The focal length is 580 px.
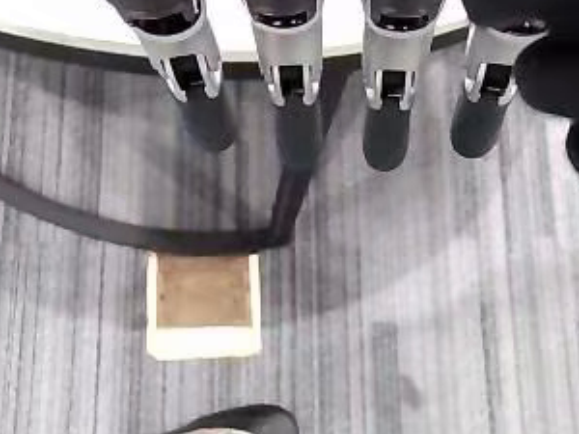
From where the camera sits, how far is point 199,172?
24.93 inches

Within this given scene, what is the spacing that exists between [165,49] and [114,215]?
1.633ft

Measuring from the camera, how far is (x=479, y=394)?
22.59 inches

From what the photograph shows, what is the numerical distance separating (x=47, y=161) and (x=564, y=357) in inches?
22.63

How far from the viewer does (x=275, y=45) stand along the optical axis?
160 millimetres

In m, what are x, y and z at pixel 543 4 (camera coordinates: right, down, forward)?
(0.028, -0.023, 0.065)

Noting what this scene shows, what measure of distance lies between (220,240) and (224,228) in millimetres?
13

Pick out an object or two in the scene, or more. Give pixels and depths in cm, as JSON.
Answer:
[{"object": "small tan block", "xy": [201, 305], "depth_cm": 59.3}]

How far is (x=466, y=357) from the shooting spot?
586 mm

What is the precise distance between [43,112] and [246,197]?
0.713 ft

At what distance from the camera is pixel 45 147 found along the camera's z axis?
63.3 cm

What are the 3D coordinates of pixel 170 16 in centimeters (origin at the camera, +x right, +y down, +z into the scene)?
(-2.2, -3.8, 12.5)

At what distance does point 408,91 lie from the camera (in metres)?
0.180

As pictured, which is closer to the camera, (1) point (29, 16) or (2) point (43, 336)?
(1) point (29, 16)

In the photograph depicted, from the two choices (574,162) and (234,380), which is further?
(234,380)

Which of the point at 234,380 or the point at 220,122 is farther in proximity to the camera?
the point at 234,380

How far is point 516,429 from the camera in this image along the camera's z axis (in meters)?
0.563

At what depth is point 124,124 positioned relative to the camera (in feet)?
2.118
